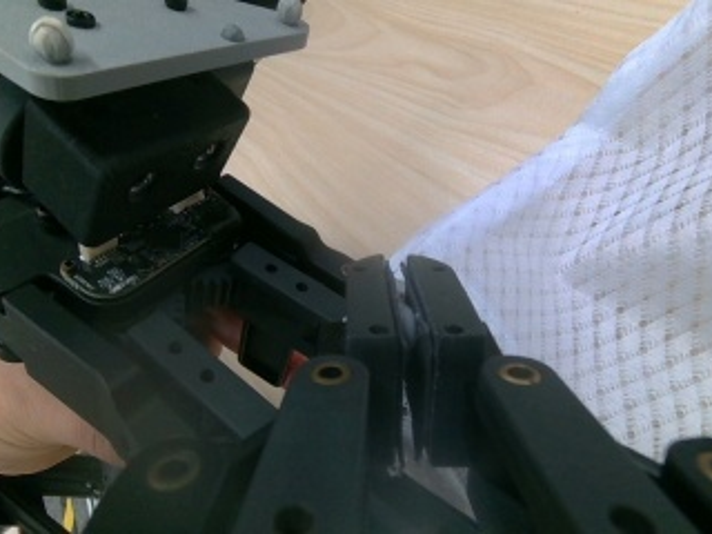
Give the depth of point (312, 181) relative to the camera. Use cm. Round it.

29 cm

Is the separation between point (121, 314) and the camera under 5 cm? Answer yes or no.

no

Please report how much more distance separates the camera from point (599, 47) than from point (163, 103). Use cm. Round it.

9 cm

How far off is point (210, 125) from whoever took this picture (cm)? Round it.

12 cm

